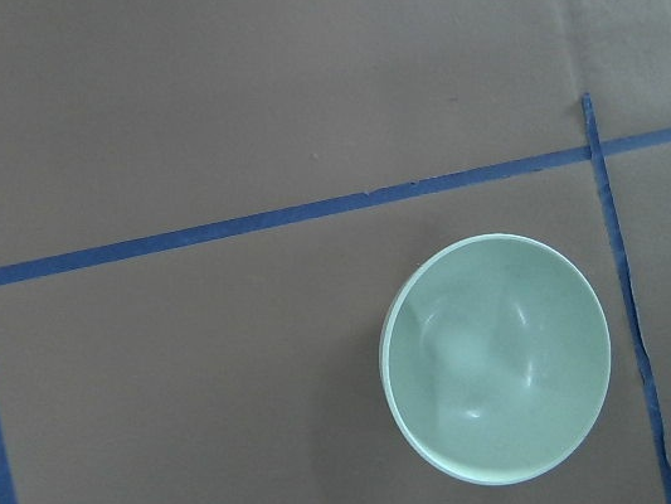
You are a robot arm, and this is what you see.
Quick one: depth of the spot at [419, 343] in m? 0.362 meters
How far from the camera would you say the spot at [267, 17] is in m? 0.358 meters
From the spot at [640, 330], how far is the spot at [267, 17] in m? 0.322 meters
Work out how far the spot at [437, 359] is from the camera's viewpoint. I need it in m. 0.364 meters
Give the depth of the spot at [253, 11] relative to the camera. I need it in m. 0.356 meters
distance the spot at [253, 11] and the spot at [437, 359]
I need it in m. 0.241 meters
